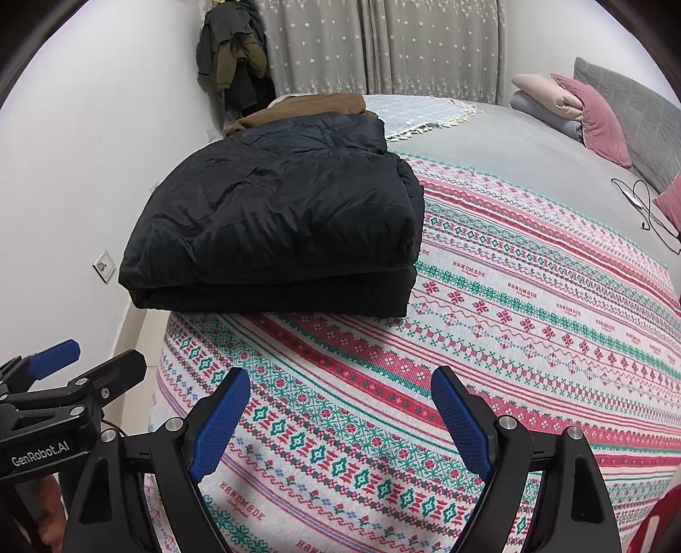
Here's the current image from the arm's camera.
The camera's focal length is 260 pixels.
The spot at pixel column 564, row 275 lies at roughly 23.9 centimetres from the camera.
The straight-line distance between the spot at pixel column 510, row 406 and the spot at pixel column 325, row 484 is 16.0 centimetres.
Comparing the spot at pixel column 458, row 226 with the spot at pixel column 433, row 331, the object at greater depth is the spot at pixel column 458, row 226.
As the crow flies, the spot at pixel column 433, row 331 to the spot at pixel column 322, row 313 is 10.4 centimetres.
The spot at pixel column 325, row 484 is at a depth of 15.3 centimetres.
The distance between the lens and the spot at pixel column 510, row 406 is 17.2 centimetres.
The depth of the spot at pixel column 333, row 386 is 20.4 centimetres.
